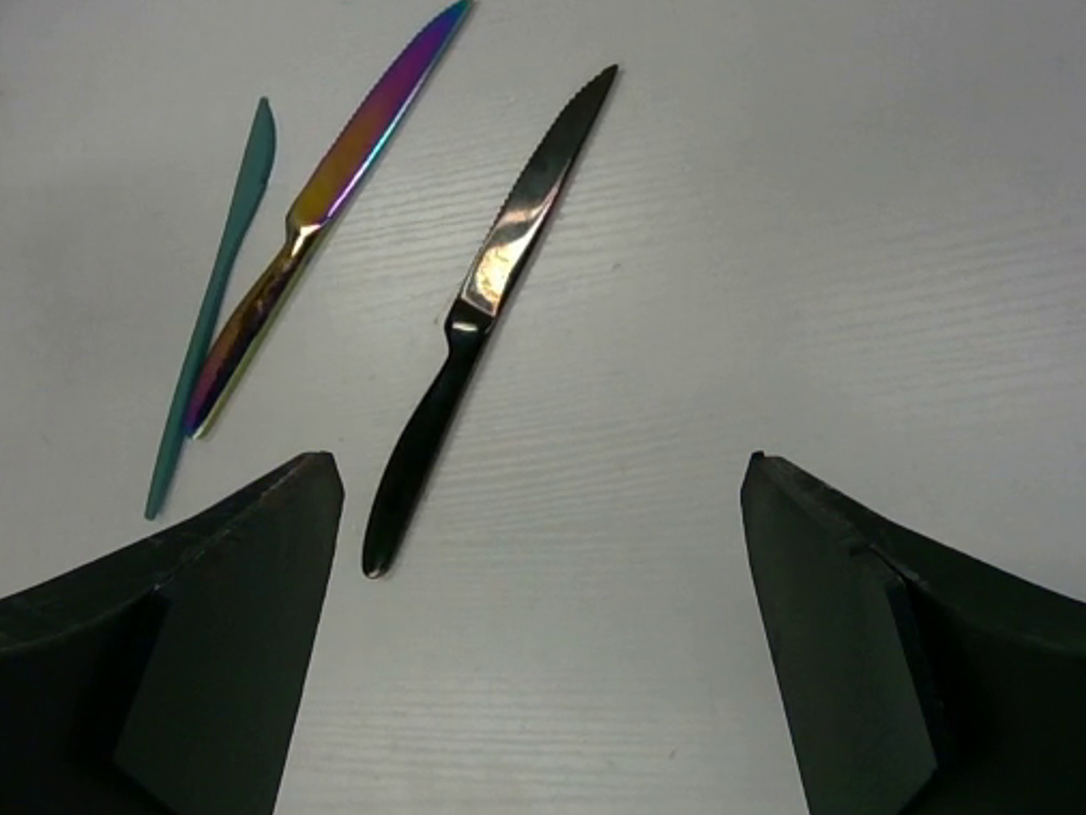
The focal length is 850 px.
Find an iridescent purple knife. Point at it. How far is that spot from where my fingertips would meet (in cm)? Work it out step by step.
Where the fingertips would meet: at (535, 473), depth: about 14.9 cm
Iridescent purple knife: at (344, 166), depth: about 34.5 cm
Ahead = object depth - fingertip depth = 34.5 - 14.9 = 19.6 cm
Right of the fingertips: about -7.8 cm
Down from the fingertips: about -9.8 cm
Distance = sqrt(ahead^2 + right^2 + down^2) = sqrt(19.6^2 + (-7.8)^2 + (-9.8)^2) = 23.3 cm
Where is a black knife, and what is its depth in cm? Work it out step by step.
Pixel: (516, 230)
Opposite edges: (363, 564), (580, 90)
Span in pixels = sqrt((580 - 363)^2 + (564 - 90)^2) = 521 px
Physical span: about 20.1 cm
Depth = focal length * physical span / span in pixels = 850 * 20.1 / 521 = 32.8 cm
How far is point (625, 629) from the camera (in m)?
0.30
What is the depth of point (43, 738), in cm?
6.3
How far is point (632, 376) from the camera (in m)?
0.31
